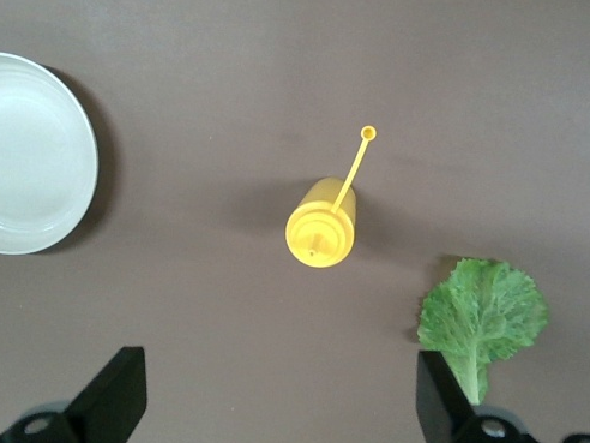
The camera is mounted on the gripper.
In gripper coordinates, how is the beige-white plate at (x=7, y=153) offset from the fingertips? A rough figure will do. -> 304 millimetres left, 63 millimetres up, 322 millimetres forward
